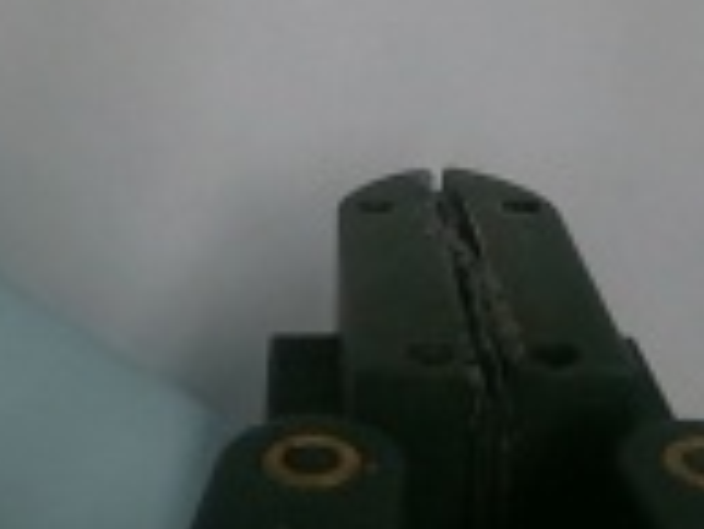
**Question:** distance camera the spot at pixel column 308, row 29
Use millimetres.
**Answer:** 125 millimetres.

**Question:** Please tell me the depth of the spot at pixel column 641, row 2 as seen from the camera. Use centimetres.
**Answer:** 13 centimetres.

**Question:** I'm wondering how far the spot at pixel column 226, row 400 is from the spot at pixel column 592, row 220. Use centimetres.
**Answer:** 4 centimetres.

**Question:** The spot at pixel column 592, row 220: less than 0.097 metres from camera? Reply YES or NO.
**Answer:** NO.

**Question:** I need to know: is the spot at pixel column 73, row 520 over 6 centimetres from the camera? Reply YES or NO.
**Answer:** YES.

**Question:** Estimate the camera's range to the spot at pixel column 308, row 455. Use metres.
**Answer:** 0.07 metres.

